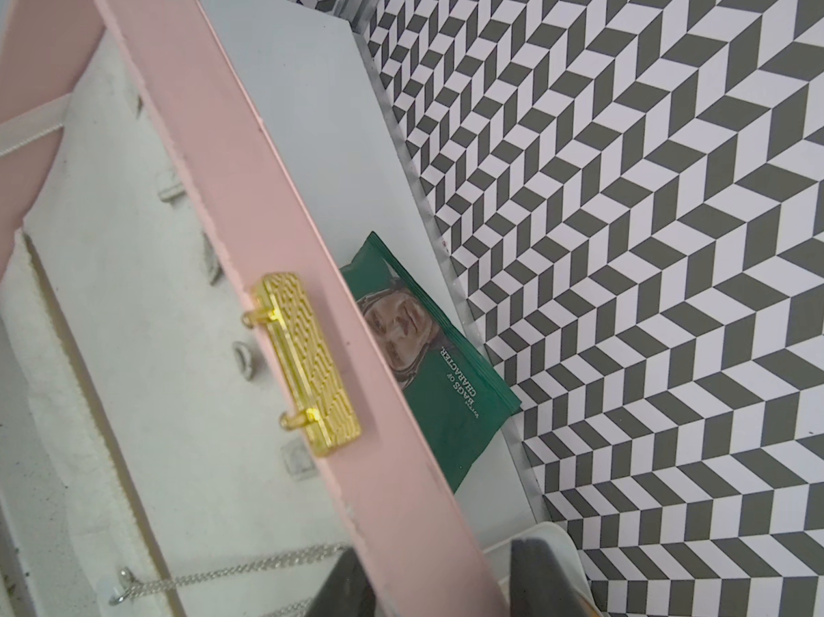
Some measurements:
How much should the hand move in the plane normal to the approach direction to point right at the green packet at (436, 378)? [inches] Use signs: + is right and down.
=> [0.8, 6.4]
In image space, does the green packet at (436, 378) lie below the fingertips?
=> no
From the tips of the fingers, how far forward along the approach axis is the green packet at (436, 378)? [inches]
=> 11.0
